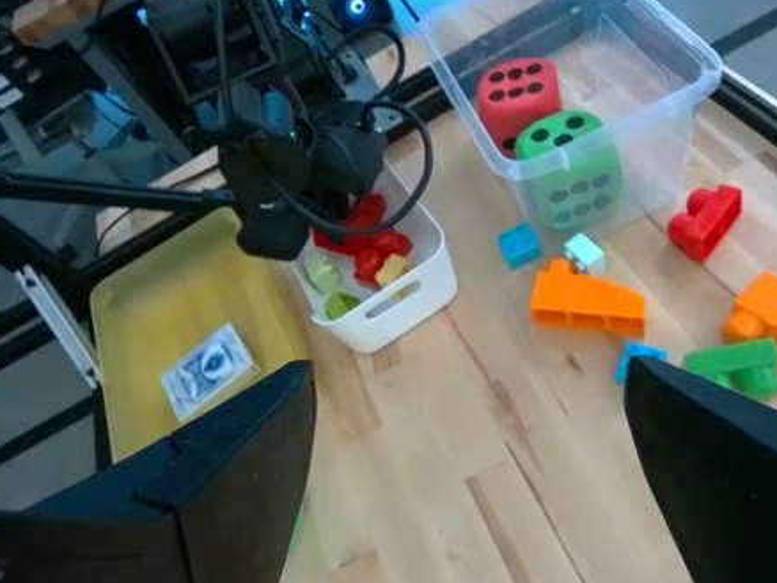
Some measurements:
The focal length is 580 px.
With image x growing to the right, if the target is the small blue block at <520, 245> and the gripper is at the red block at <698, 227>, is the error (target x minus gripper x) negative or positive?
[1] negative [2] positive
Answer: 1
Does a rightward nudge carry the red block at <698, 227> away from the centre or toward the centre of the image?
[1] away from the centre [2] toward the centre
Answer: 1
